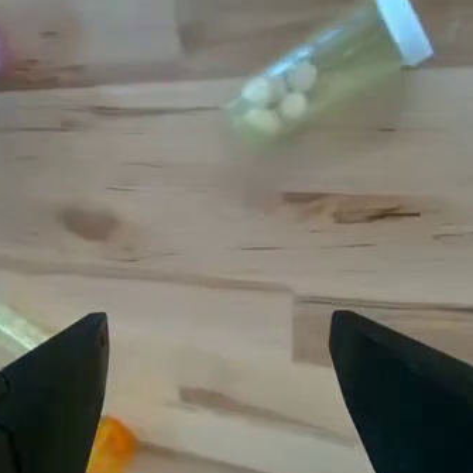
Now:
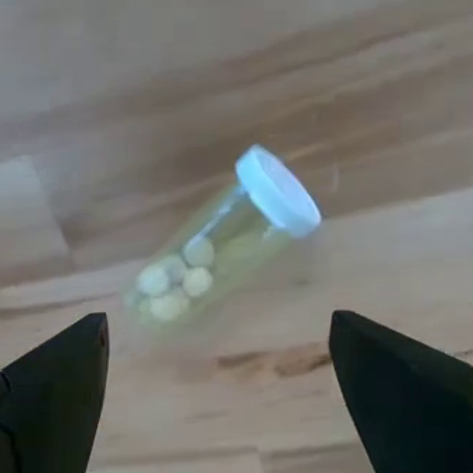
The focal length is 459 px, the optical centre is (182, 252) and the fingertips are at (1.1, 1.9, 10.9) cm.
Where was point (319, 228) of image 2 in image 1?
[421, 77]
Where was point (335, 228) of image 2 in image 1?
[436, 80]
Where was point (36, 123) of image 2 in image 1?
out of view
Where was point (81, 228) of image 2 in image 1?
[200, 36]
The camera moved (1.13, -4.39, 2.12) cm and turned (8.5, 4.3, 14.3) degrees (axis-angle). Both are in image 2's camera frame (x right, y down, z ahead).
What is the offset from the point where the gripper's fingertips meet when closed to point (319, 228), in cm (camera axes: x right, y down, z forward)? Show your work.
Match in image 1: (421, 77)
Lens distortion: small
Without the rotation = (421, 77) rotated by (-8.5, -4.3, -14.3) degrees = (331, 110)
Parallax in y = 110 - 228 = -118 px
Pixels from centre = 110 - 252 = -142 px
Depth = (focal length · move down - pixels from centre · move ahead) / parallax = (459 · (-4.39) - (-142) · 2.12) / (-118) = (-2015.01 - (-301.04)) / (-118) = -1713.97 / (-118) = 14.5 cm
Right of the camera = (x - centre x) · depth / focal length = (319 - 182) · 14.5 / 459 = 4.3 cm
Down from the camera = (y - centre y) · depth / focal length = (228 - 252) · 14.5 / 459 = -0.8 cm
Offset = (right, down, depth) - fingertips = (4.3, -0.8, 14.5) - (1.1, 1.9, 10.9) = (3.2, -2.7, 3.6) cm
Is that point where the fingertips would close? no
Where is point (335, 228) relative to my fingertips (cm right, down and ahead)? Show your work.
Match in image 1: (436, 80)
Lens distortion: small
Without the rotation = (436, 80) rotated by (-8.5, -4.3, -14.3) degrees = (344, 110)
Parallax in y = 110 - 228 = -118 px
Pixels from centre = 110 - 252 = -142 px
Depth = (focal length · move down - pixels from centre · move ahead) / parallax = (459 · (-4.39) - (-142) · 2.12) / (-118) = (-2015.01 - (-301.04)) / (-118) = -1713.97 / (-118) = 14.5 cm
Right of the camera = (x - centre x) · depth / focal length = (335 - 182) · 14.5 / 459 = 4.8 cm
Down from the camera = (y - centre y) · depth / focal length = (228 - 252) · 14.5 / 459 = -0.8 cm
Offset = (right, down, depth) - fingertips = (4.8, -0.8, 14.5) - (1.1, 1.9, 10.9) = (3.7, -2.7, 3.6) cm
Is that point where the fingertips would close? no
